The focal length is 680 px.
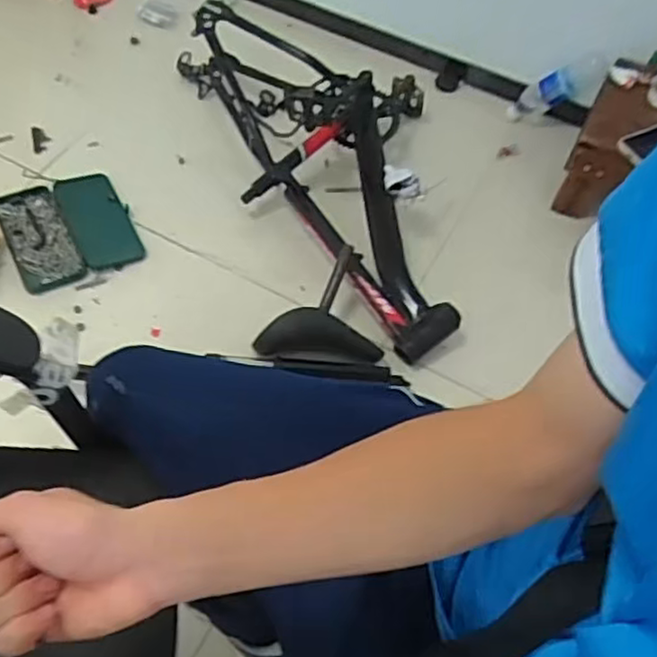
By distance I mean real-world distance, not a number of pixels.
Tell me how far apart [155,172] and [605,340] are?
4.096 feet

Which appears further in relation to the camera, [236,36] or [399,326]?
[236,36]

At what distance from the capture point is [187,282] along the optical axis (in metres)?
1.307

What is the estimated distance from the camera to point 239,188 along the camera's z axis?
141.3 cm

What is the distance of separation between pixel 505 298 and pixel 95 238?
32.55 inches

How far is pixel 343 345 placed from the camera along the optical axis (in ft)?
3.965

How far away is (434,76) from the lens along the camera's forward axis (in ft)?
5.827

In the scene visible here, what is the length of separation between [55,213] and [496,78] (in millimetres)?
1048

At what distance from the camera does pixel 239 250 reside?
1.397m

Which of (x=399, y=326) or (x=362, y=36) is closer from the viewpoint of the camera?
(x=399, y=326)

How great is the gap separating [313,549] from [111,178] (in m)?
1.201

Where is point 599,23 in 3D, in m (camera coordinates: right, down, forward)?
(0.541, -0.616, 1.550)

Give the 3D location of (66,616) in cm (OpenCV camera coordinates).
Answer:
(-14.1, 15.5, 33.8)

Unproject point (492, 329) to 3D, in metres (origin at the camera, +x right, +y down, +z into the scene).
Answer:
(0.305, 0.006, 1.357)

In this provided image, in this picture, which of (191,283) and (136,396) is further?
(191,283)

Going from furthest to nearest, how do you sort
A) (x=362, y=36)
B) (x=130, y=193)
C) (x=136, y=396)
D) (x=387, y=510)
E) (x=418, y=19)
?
(x=362, y=36) → (x=418, y=19) → (x=130, y=193) → (x=136, y=396) → (x=387, y=510)

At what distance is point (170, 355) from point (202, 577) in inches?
12.94

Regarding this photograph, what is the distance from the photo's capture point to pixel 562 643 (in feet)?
1.373

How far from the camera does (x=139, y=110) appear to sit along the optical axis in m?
1.515

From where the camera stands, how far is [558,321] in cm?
142.3

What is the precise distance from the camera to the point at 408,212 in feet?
4.835

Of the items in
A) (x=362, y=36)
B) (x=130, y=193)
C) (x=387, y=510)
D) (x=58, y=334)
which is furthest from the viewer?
(x=362, y=36)

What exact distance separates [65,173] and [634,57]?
4.092 feet
